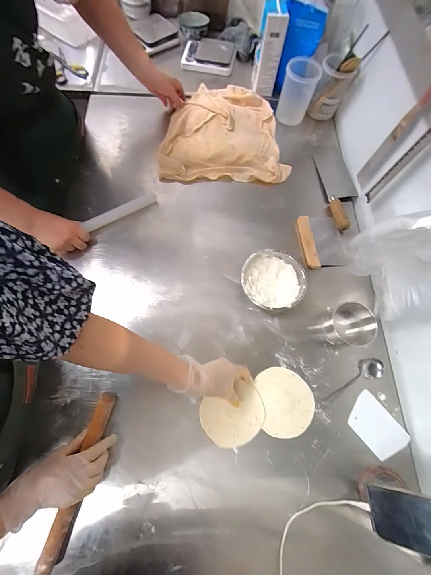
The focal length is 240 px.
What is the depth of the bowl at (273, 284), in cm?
57.5
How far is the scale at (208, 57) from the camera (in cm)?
85.5
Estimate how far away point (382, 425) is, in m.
0.50
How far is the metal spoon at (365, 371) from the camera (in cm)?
52.1
